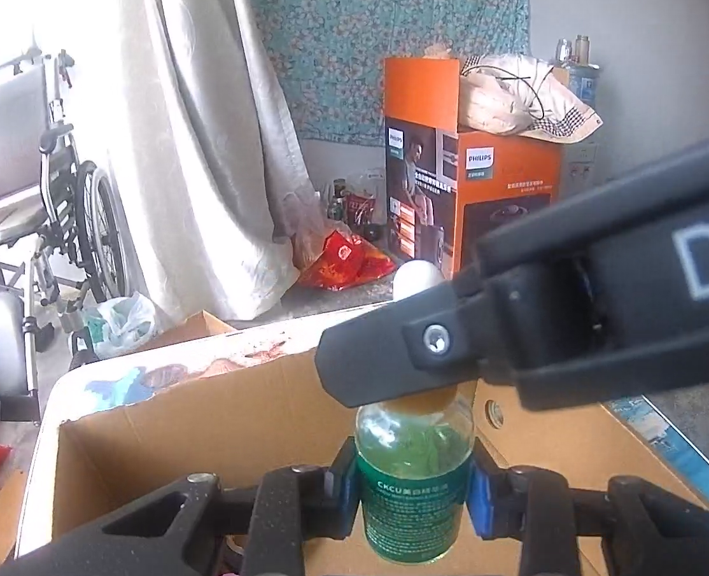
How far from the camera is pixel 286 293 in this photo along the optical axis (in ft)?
5.15

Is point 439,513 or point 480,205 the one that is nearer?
point 439,513

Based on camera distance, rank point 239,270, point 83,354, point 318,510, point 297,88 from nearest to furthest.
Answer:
1. point 318,510
2. point 83,354
3. point 239,270
4. point 297,88

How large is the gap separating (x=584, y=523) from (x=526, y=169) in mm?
1427

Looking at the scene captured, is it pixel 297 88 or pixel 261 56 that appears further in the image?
pixel 297 88

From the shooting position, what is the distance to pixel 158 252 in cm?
122.8

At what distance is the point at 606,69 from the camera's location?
6.524 feet

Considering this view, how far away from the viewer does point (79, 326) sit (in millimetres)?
1137

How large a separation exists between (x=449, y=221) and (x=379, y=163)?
0.66 m

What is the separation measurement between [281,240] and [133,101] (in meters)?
0.65

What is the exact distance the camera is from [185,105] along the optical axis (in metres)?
1.10

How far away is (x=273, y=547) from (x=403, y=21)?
78.26 inches

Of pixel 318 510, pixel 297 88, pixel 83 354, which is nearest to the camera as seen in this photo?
pixel 318 510

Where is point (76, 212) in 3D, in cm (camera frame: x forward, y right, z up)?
(125.1, -84.1, 24.0)

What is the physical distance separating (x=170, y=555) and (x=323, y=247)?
57.55 inches

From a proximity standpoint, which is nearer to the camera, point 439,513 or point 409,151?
point 439,513

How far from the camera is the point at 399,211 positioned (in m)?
1.69

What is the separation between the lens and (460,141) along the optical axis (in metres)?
1.25

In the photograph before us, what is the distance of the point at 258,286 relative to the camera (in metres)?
1.38

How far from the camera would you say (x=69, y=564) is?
55 millimetres

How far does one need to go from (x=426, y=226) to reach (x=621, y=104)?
4.911 ft

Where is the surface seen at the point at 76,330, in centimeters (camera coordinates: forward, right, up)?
(113.2, -75.9, -9.5)

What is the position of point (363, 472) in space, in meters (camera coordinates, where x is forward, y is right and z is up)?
(0.115, 0.002, -0.047)
